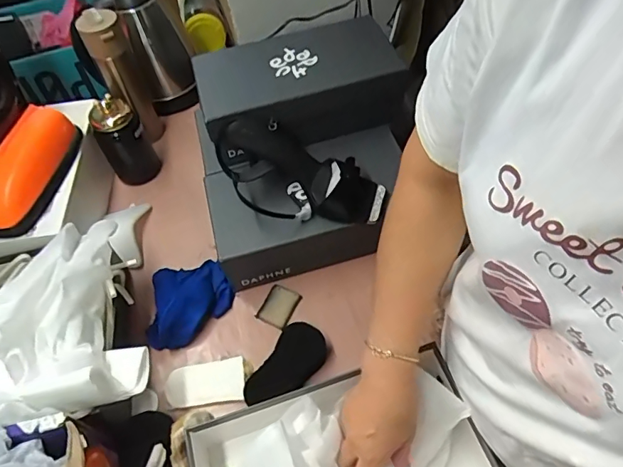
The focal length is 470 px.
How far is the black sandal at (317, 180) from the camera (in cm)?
65.0
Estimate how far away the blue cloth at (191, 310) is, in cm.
67.9
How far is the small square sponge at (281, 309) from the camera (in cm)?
68.4
